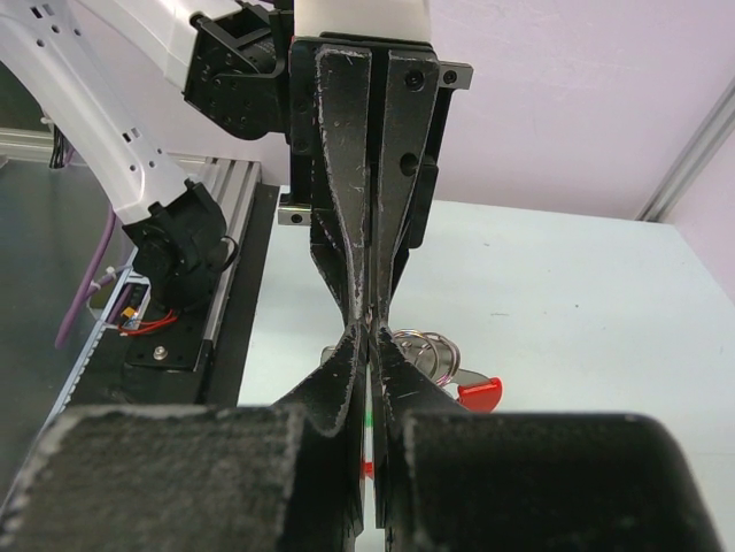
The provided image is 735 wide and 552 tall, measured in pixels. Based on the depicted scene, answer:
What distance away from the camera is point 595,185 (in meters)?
0.798

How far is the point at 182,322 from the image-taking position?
0.506 m

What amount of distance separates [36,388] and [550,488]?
1.774ft

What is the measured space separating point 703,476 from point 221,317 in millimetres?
560

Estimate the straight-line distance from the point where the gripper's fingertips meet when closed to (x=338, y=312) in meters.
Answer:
0.411

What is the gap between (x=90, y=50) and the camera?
37.8cm

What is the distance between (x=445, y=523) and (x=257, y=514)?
0.041 ft

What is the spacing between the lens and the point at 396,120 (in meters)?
0.184

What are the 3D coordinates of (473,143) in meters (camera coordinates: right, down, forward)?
(0.165, -0.221, 0.733)

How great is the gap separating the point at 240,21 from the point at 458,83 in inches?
6.87

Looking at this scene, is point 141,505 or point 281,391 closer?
point 141,505

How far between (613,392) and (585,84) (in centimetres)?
44.9

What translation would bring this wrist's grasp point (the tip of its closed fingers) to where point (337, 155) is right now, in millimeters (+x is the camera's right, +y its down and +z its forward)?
(-13, -67, 33)

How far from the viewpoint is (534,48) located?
62.9 centimetres

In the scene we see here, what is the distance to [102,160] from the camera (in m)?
0.394

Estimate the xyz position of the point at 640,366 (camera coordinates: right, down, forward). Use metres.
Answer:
(0.340, 0.111, 0.565)

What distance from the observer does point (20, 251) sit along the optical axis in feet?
1.818

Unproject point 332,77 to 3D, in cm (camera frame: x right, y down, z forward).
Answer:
(-1.6, -7.9, 17.6)

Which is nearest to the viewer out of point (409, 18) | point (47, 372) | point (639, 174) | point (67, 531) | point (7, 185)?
point (67, 531)

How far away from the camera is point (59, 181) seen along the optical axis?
25.88 inches

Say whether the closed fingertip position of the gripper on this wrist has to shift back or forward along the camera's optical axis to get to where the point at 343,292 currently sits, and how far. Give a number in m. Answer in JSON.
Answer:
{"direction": "forward", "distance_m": 0.053}

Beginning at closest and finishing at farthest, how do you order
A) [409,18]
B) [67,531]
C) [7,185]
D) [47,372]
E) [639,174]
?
[67,531] → [409,18] → [47,372] → [7,185] → [639,174]

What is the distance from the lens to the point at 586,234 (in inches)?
29.15

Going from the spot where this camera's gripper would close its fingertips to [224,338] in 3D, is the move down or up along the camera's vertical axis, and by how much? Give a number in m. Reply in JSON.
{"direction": "down", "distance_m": 0.053}

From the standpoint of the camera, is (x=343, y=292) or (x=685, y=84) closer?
(x=343, y=292)

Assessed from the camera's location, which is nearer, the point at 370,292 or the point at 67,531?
the point at 67,531

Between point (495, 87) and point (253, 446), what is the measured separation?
2.386 ft
